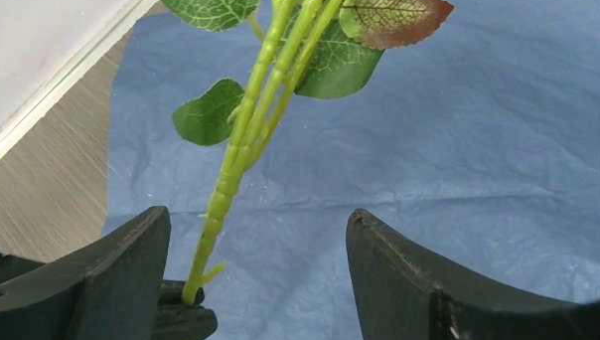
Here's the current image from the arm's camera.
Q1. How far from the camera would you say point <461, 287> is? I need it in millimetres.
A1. 80 millimetres

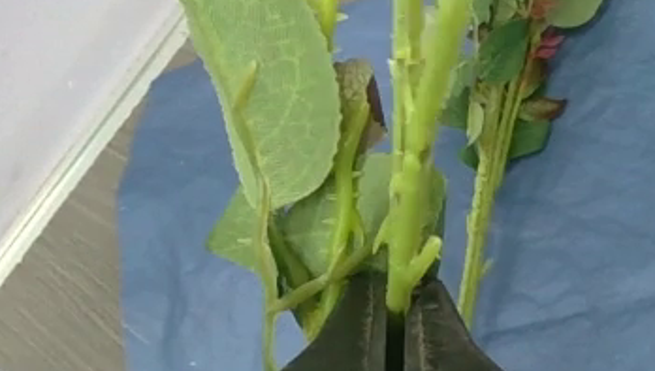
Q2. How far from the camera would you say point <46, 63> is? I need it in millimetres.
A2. 682 millimetres

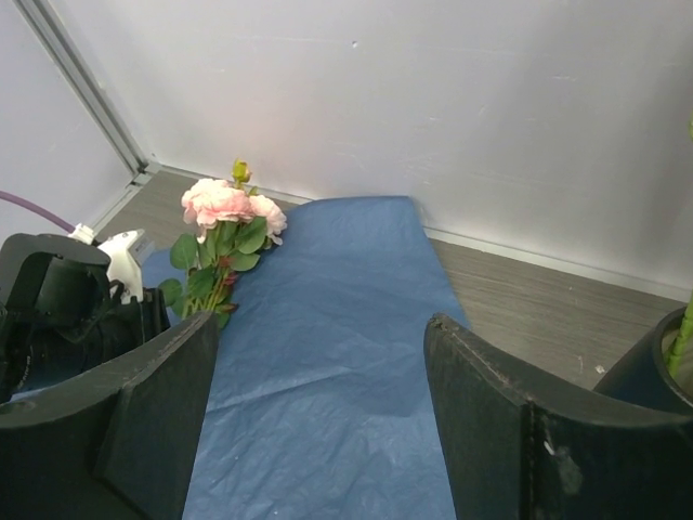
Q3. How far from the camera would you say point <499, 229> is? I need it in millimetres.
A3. 569 millimetres

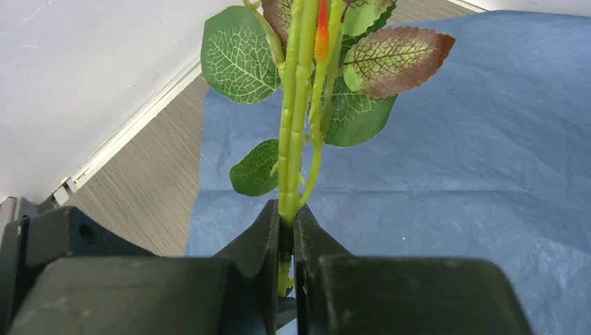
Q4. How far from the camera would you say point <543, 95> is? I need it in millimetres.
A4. 371 millimetres

